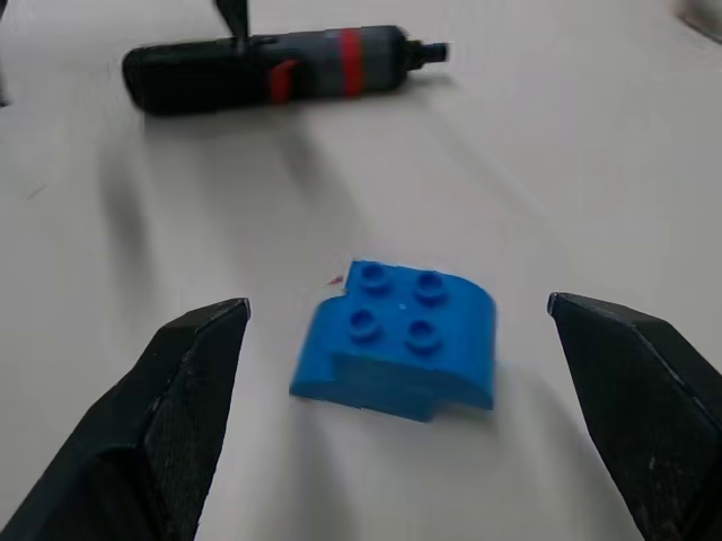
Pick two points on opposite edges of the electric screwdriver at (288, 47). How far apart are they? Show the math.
Physical size: about 14.8 cm
Edges: (123, 66), (406, 35)
Size in pixels = sqrt((406 - 123)^2 + (66 - 35)^2) = 285 px
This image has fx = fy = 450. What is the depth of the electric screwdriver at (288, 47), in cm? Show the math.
Distance from the camera = focal length * physical size / size in pixels = 450 * 14.8 / 285 = 23.4 cm
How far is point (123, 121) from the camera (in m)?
0.239
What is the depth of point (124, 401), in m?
0.062
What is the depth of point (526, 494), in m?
0.118
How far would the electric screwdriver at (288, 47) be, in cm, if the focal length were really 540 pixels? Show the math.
Distance from the camera = focal length * physical size / size in pixels = 540 * 14.8 / 285 = 28.0 cm
